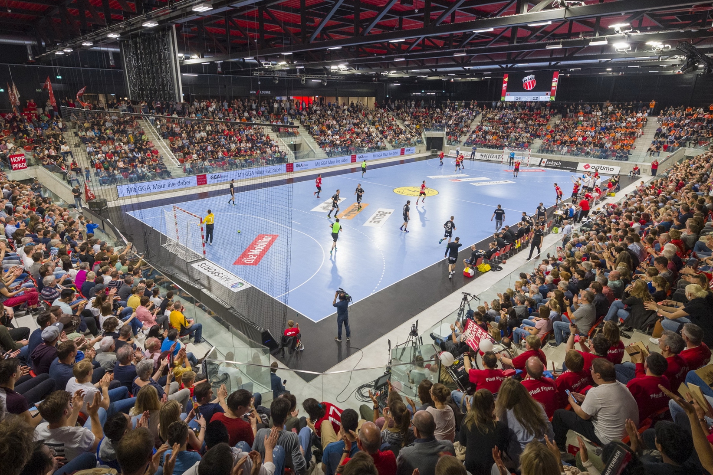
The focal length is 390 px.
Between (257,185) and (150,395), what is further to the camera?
(257,185)

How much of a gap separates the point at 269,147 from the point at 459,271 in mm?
16271

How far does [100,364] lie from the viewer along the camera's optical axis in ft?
17.4

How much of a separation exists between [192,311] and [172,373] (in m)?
3.85

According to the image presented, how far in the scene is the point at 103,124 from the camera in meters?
19.4

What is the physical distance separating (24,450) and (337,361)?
7615 mm

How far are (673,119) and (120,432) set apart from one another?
43225mm

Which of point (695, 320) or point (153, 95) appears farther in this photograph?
point (153, 95)

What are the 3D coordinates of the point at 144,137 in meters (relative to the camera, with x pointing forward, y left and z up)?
(21.08, 11.82, 5.61)

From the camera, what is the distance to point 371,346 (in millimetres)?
9933

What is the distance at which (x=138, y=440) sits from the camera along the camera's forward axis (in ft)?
7.98

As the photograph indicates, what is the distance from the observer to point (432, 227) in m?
19.3

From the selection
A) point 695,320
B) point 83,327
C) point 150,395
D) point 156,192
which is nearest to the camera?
point 150,395

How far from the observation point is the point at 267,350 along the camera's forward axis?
810 centimetres

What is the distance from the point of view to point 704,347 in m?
4.31

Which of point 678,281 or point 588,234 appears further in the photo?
point 588,234

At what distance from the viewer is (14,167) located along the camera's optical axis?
63.6 feet

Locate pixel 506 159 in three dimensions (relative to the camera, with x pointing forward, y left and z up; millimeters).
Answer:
(40001, -15359, 8083)

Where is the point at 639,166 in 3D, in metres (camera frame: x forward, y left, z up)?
(30.64, -22.03, 5.60)

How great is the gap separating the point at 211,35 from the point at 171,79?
337 inches

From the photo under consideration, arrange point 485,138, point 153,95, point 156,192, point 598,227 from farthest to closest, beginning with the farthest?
point 485,138
point 156,192
point 598,227
point 153,95

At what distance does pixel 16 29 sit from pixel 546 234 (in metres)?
26.7

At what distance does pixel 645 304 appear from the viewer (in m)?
6.19
